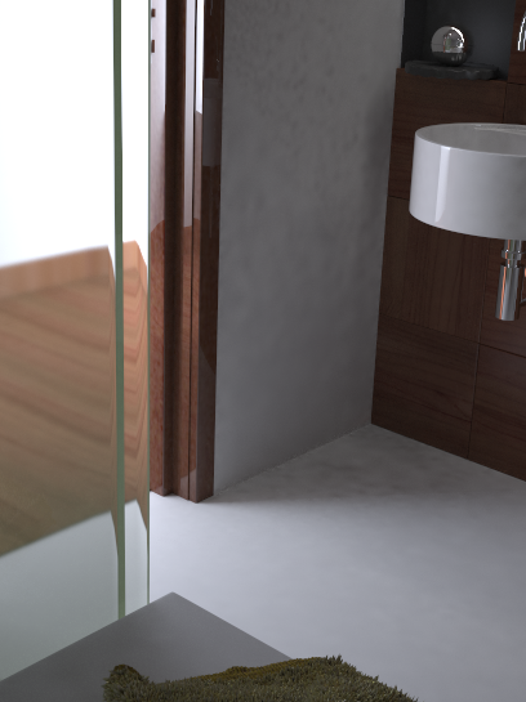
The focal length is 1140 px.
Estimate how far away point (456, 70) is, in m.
2.69
